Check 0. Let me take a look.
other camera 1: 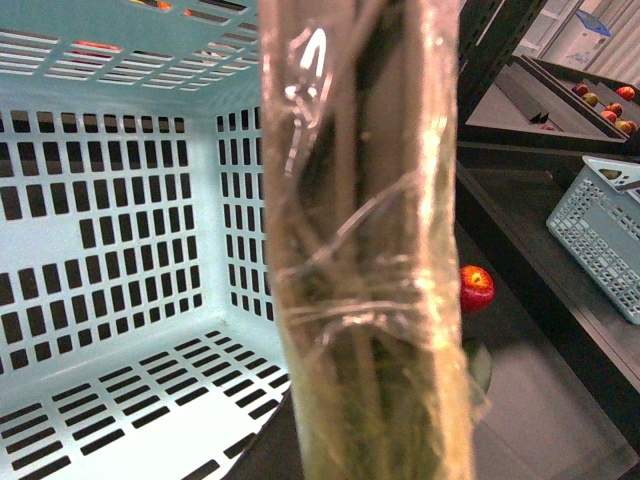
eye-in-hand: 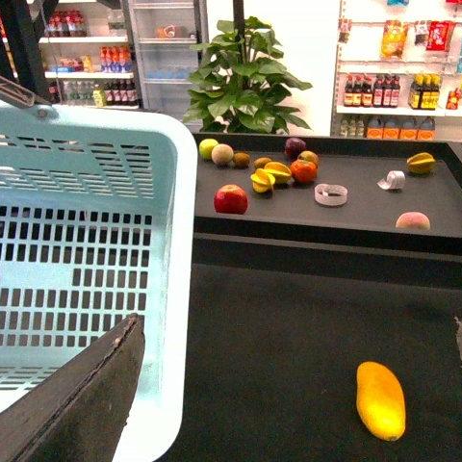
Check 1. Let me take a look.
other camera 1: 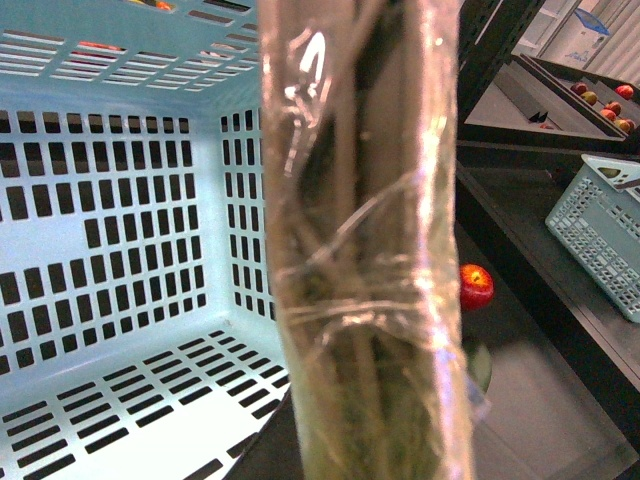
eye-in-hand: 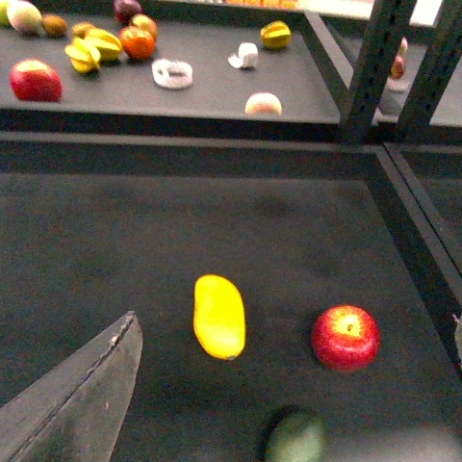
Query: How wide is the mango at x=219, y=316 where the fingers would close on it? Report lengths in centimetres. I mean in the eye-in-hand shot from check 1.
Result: 6.4 centimeters
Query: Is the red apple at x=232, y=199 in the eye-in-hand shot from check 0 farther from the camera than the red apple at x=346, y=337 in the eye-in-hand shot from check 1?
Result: Yes
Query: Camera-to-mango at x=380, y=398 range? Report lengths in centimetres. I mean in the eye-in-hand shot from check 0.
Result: 51.4 centimeters
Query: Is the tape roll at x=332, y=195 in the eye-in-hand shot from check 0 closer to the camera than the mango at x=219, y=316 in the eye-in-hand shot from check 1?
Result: No
